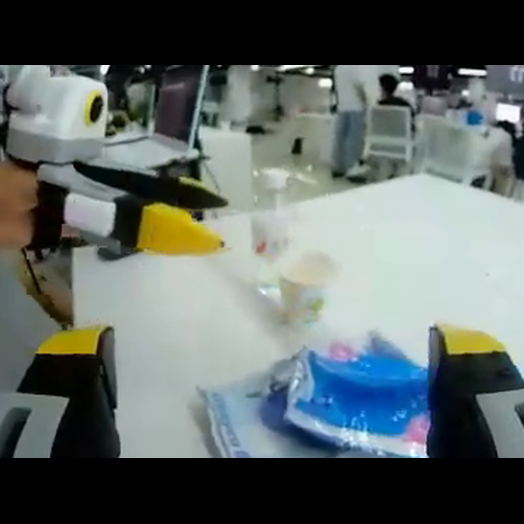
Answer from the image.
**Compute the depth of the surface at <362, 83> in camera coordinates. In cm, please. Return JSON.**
{"estimate_cm": 301.3}

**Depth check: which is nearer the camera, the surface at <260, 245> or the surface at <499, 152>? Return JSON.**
{"estimate": "surface at <260, 245>"}

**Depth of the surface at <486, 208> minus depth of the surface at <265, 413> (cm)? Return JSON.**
{"estimate_cm": 46.1}

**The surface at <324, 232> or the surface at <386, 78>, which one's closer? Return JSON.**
{"estimate": "surface at <324, 232>"}

